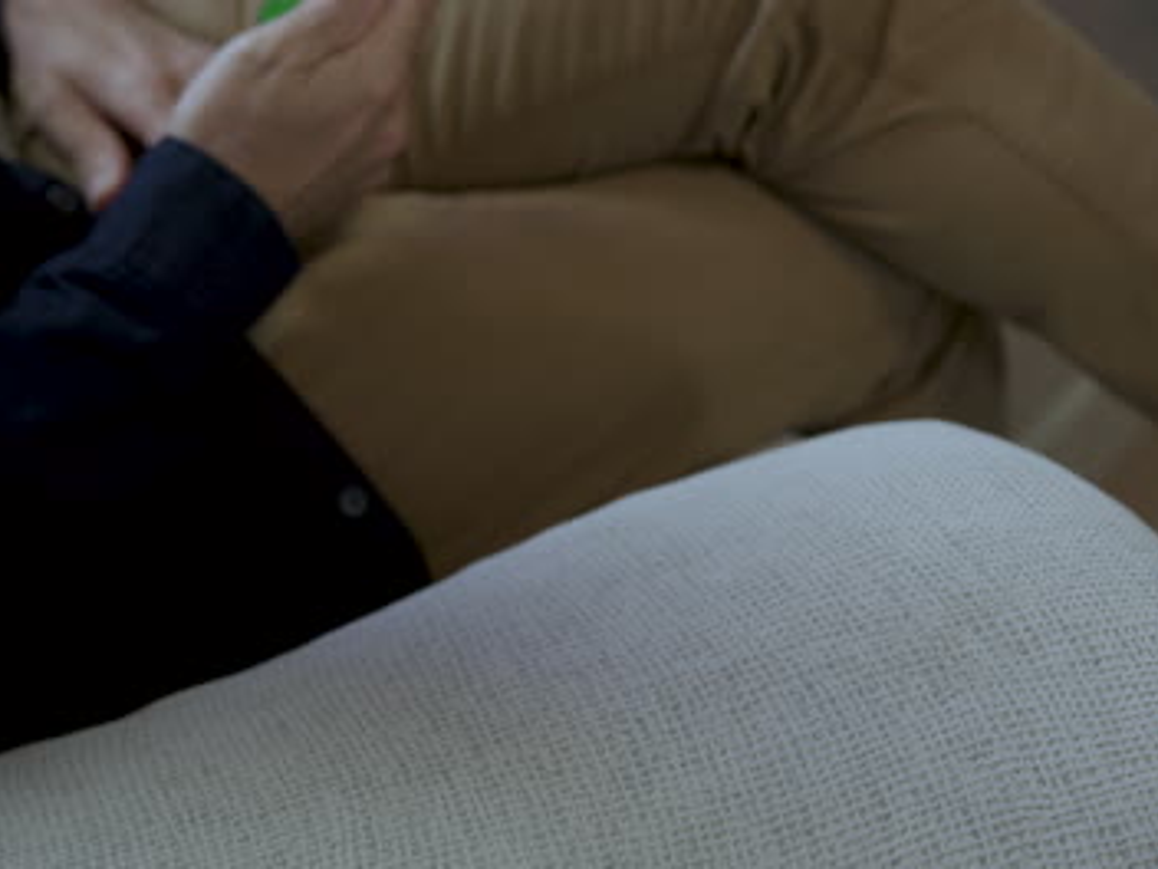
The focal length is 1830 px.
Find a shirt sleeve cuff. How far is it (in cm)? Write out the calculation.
Location: (189, 245)
Opposite edges: (106, 209), (287, 284)
Size in pixels = √((287 − 106)² + (284 − 209)²) = 196 px
Real size ≈ 9.5 cm
Distance from the camera = focal length × real size / size in pixels = 1830 × 9.5 / 196 = 88.7 cm
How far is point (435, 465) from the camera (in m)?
0.966
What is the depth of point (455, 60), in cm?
100.6
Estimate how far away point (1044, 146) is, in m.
1.031
